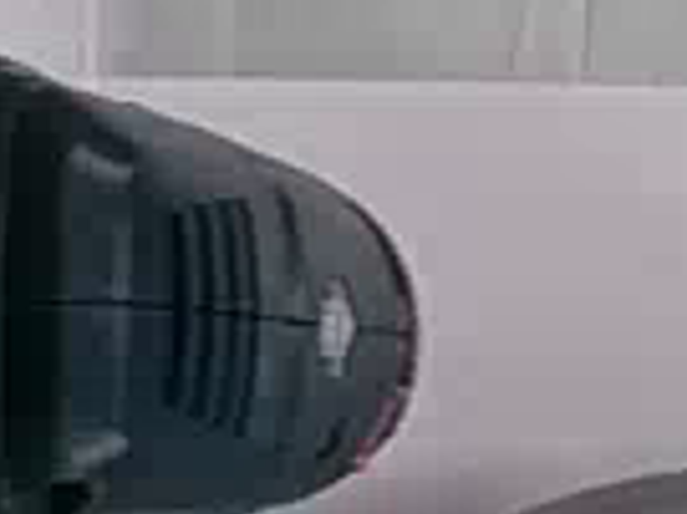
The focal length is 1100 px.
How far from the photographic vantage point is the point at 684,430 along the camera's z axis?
326 millimetres

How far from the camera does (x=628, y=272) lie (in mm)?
327

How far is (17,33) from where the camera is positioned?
2.387 ft

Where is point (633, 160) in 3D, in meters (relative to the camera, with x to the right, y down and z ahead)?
(0.083, -0.027, 0.328)

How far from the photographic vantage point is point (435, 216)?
1.067 feet

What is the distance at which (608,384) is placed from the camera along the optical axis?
32.6 cm

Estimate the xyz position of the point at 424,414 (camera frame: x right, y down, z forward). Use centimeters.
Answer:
(2.3, 4.6, 32.2)

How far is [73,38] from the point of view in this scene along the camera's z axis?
30.77 inches

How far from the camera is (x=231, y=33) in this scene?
2.938 ft

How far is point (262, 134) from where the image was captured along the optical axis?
1.063 feet

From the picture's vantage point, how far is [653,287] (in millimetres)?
327

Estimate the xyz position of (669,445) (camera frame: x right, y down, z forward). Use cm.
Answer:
(9.4, 5.5, 32.6)
